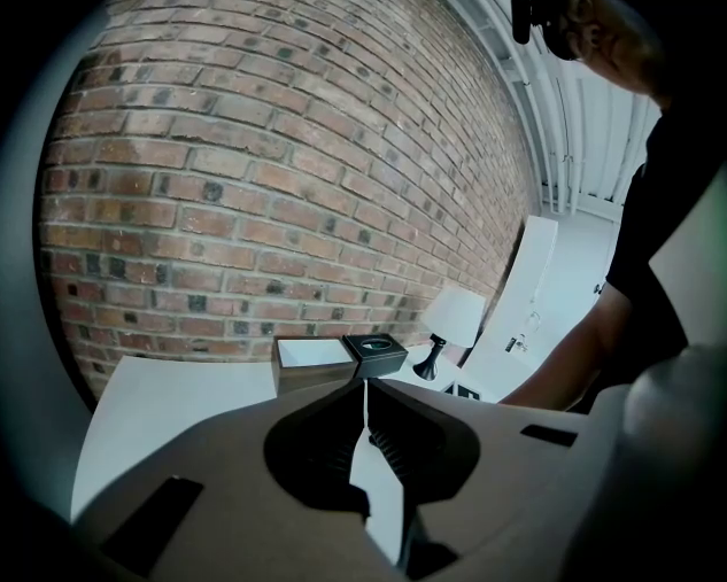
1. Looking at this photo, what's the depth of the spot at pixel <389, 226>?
Roughly 0.49 m
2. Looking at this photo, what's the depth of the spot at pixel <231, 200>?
Roughly 0.27 m
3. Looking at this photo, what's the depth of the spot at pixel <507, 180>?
Roughly 0.81 m
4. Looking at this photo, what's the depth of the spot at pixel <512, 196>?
Roughly 0.93 m
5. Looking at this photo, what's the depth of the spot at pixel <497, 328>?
Roughly 1.26 m
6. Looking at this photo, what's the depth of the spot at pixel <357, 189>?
Roughly 0.40 m
